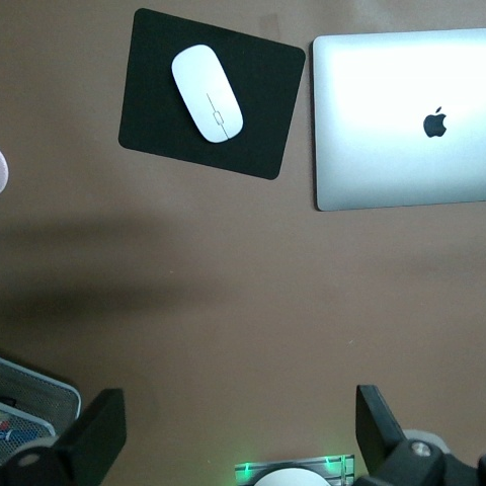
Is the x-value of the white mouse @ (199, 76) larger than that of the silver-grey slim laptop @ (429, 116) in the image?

no

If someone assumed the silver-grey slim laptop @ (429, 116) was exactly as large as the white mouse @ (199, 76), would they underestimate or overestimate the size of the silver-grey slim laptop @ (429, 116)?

underestimate

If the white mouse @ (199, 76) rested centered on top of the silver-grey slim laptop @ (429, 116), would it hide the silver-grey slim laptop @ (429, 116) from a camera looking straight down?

no

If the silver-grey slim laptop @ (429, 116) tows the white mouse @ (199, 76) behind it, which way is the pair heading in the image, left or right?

right

